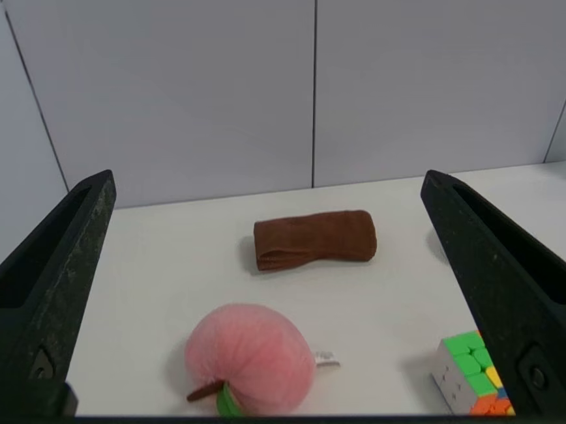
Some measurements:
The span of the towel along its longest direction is 0.155 metres.
